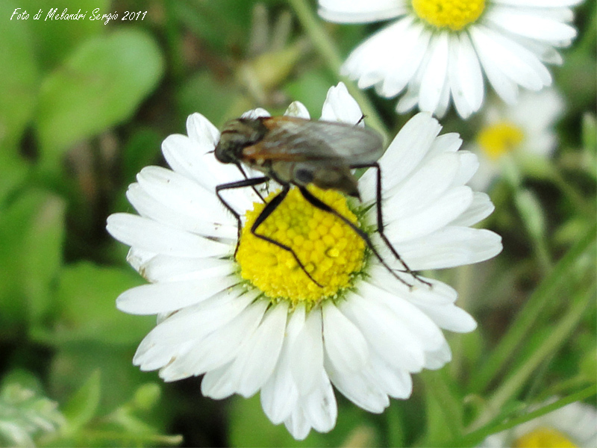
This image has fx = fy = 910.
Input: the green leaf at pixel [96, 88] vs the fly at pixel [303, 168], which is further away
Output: That would be the green leaf.
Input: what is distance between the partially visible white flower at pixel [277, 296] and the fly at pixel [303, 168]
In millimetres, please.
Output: Around 9 mm.
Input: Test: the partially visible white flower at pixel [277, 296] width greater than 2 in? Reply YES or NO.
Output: NO
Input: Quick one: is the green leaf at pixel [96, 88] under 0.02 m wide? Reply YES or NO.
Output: YES
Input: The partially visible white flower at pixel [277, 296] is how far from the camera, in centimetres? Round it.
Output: Estimated at 6 cm.
